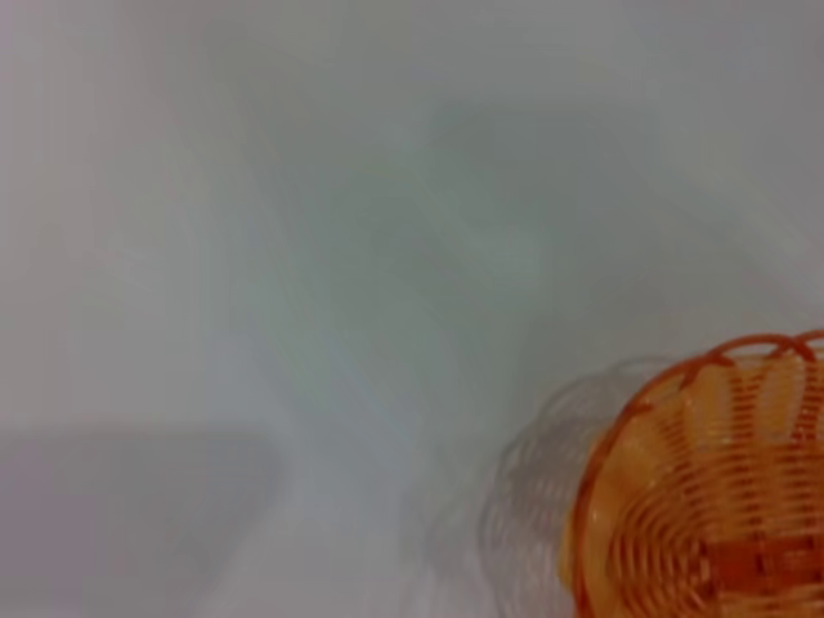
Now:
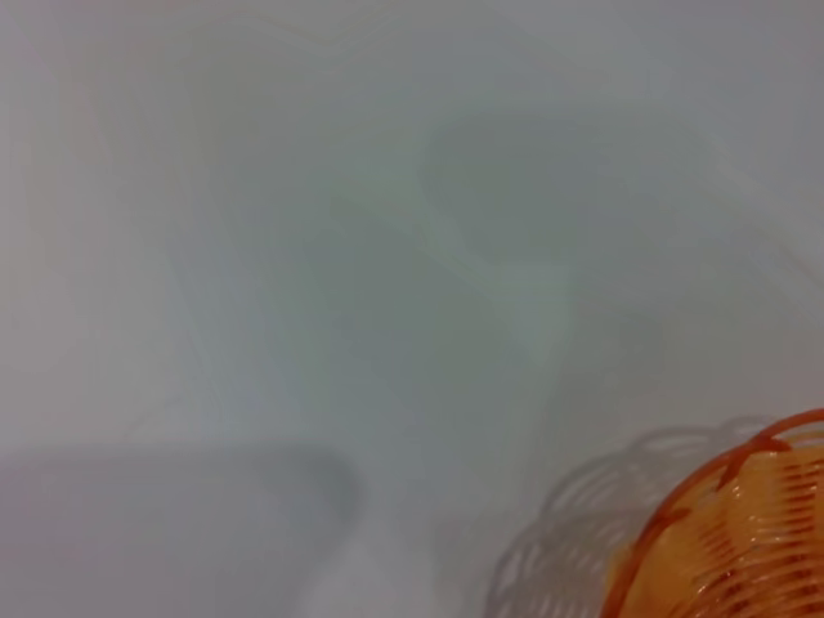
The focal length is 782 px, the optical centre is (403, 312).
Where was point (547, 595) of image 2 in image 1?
[540, 477]
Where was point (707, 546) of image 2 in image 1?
[667, 439]
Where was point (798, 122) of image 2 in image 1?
[768, 117]
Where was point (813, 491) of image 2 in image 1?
[752, 402]
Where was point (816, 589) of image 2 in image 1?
[752, 481]
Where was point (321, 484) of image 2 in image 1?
[365, 384]
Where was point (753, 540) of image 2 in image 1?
[704, 440]
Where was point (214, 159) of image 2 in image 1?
[281, 122]
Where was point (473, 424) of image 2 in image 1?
[486, 345]
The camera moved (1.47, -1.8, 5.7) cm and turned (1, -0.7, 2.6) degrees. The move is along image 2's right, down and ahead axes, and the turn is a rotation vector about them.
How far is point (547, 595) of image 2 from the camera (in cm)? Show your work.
In image 1: (540, 477)
Lens distortion: small
Without the rotation = (540, 477) rotated by (-1, 0.7, -2.6) degrees = (558, 485)
Disparity in y = 485 - 595 = -110 px
Pixels from centre = 485 - 312 = 173 px
Depth = (focal length * move down - pixels from centre * move ahead) / disparity = (782 * (-1.8) - 173 * 5.7) / (-110) = (-1407.6 - 986.1) / (-110) = -2393.7 / (-110) = 21.8 cm
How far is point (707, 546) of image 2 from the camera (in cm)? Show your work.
In image 1: (667, 439)
Lens distortion: small
Without the rotation = (667, 439) rotated by (-1, 0.7, -2.6) degrees = (684, 441)
Disparity in y = 441 - 546 = -105 px
Pixels from centre = 441 - 312 = 129 px
Depth = (focal length * move down - pixels from centre * move ahead) / disparity = (782 * (-1.8) - 129 * 5.7) / (-105) = (-1407.6 - 735.3) / (-105) = -2142.9 / (-105) = 20.4 cm
